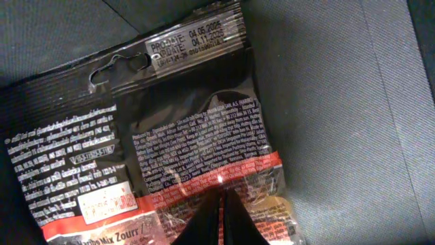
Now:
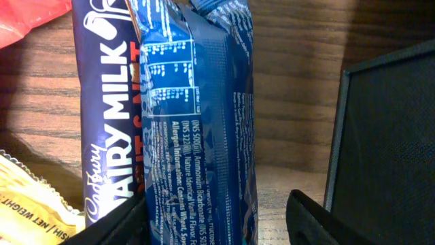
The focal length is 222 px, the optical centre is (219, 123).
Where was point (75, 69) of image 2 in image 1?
out of view
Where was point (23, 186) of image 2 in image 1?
out of view
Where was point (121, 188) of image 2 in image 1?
out of view
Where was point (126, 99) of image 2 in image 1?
out of view
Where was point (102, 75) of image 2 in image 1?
out of view
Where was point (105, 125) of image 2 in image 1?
out of view
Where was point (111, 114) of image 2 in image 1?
out of view
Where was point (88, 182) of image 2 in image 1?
out of view
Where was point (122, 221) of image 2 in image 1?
on the gripper
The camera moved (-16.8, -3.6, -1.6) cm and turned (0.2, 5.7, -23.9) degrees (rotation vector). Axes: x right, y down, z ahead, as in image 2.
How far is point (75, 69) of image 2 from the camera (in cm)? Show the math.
In image 1: out of view, so can't triangulate
Depth ≈ 11.0 cm
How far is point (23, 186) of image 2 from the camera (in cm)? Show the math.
In image 1: out of view, so can't triangulate
Depth ≈ 10.0 cm
